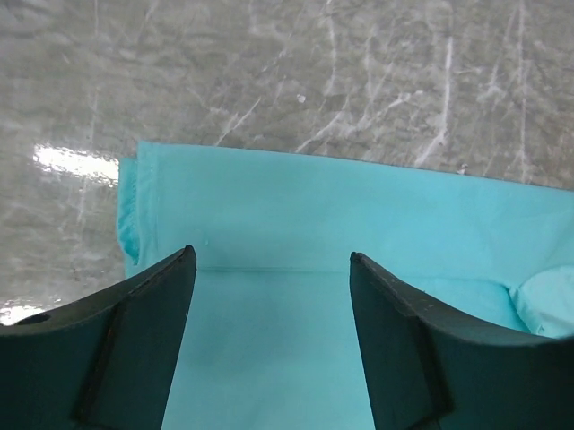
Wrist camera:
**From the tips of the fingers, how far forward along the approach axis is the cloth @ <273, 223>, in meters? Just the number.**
0.083

